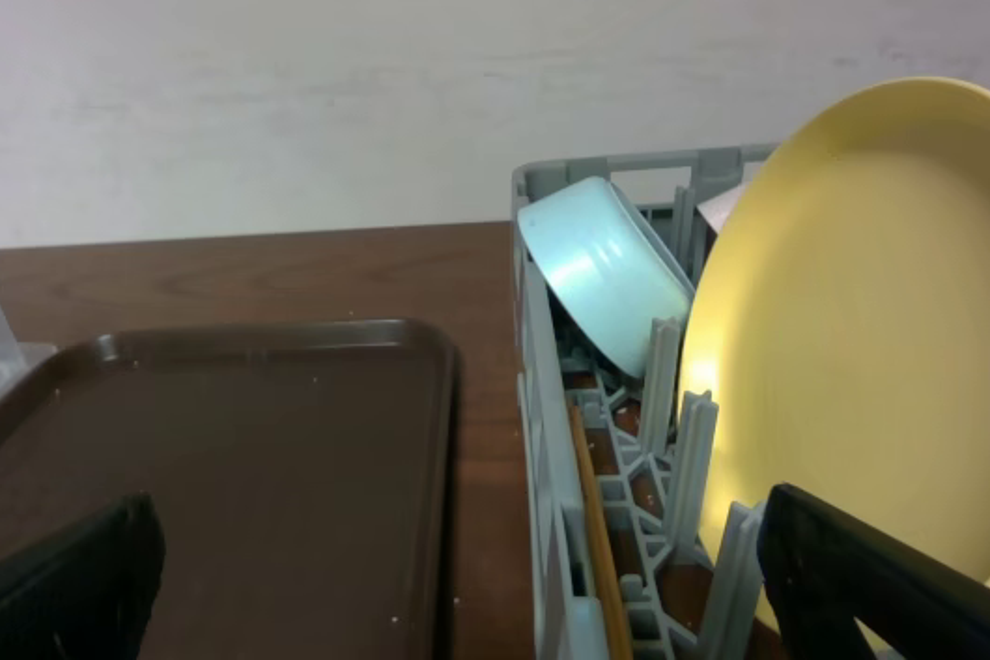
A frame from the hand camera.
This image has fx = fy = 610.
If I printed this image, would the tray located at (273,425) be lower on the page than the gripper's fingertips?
no
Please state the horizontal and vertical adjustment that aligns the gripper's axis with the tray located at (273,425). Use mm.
left 107, then down 138
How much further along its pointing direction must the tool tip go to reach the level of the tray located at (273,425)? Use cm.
23.5
